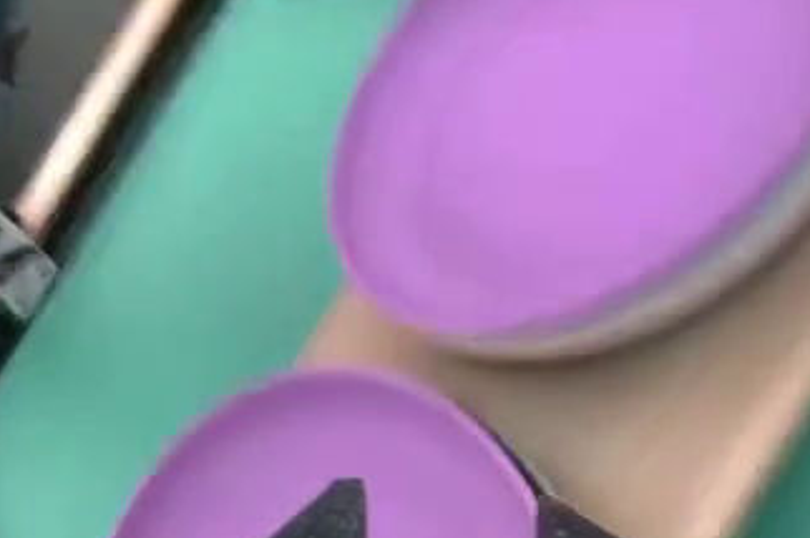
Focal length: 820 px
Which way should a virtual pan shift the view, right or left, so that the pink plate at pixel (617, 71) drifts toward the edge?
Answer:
left
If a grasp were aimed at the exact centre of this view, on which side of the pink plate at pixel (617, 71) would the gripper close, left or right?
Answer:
left
